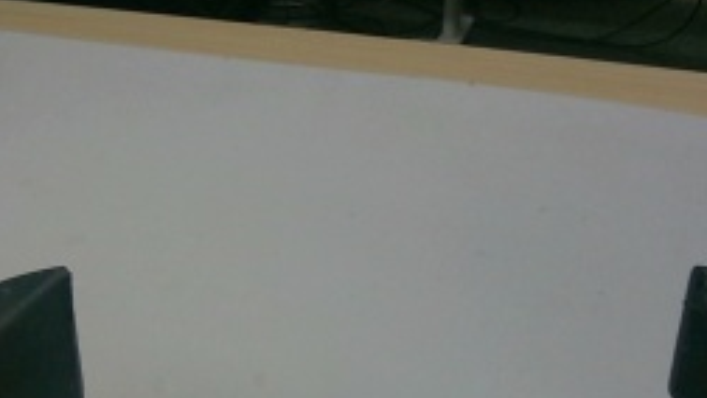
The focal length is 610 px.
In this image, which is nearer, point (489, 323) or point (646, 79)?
point (489, 323)

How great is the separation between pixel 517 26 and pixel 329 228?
5.446 ft

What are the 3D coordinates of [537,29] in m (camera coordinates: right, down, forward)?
(0.526, -0.485, 1.834)

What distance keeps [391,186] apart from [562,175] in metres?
0.10

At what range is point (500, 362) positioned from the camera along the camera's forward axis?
27.9cm

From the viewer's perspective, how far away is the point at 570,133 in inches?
16.08

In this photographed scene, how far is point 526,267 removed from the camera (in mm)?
322

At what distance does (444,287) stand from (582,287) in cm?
6.8

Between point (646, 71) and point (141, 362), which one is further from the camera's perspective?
point (646, 71)

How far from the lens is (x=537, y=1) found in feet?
6.45

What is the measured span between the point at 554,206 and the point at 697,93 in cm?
19.0

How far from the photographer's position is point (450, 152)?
397 millimetres

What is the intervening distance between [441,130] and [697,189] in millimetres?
154

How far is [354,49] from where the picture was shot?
1.766 feet

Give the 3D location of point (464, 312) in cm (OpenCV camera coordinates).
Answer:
(5.4, 5.6, 30.1)

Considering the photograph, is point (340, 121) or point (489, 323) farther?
point (340, 121)

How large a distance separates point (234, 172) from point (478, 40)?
5.008 feet

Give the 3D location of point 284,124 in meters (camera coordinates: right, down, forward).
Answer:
(-0.048, -0.051, 0.427)

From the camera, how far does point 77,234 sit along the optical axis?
352 mm

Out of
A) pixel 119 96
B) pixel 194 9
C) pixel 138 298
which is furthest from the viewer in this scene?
pixel 194 9

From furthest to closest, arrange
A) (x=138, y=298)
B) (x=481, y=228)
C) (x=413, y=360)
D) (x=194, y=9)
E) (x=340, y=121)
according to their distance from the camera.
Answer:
1. (x=194, y=9)
2. (x=340, y=121)
3. (x=481, y=228)
4. (x=138, y=298)
5. (x=413, y=360)

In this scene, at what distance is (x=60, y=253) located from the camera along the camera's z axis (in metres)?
0.34

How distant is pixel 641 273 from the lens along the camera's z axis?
0.32 m
